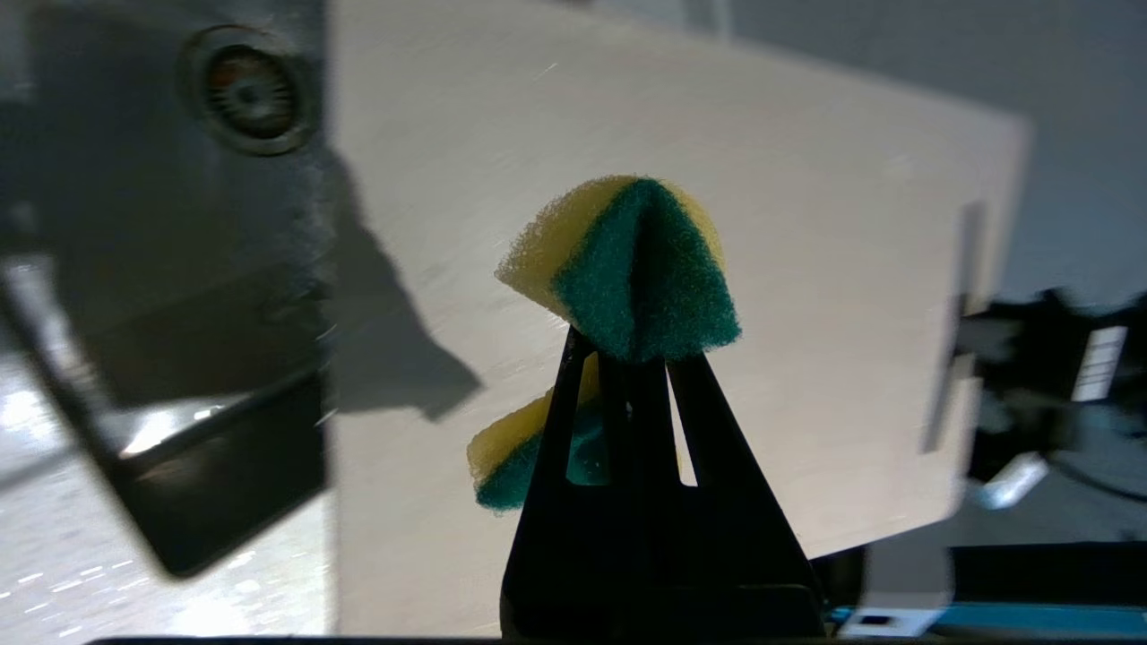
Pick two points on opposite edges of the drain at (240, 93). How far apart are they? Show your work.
True size ~ 10.5 cm
Edge pixels: (195, 110), (301, 71)
Size in pixels = sqrt((301 - 195)**2 + (110 - 71)**2) = 113 px
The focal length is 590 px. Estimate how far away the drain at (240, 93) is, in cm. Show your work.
Distance from the camera = focal length * true size / size in pixels = 590 * 10.5 / 113 = 54.8 cm
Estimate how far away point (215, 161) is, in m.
0.519
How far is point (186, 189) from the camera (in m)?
0.505
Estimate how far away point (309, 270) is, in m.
0.582
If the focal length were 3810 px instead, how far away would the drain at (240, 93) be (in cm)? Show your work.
Distance from the camera = focal length * true size / size in pixels = 3810 * 10.5 / 113 = 354.0 cm
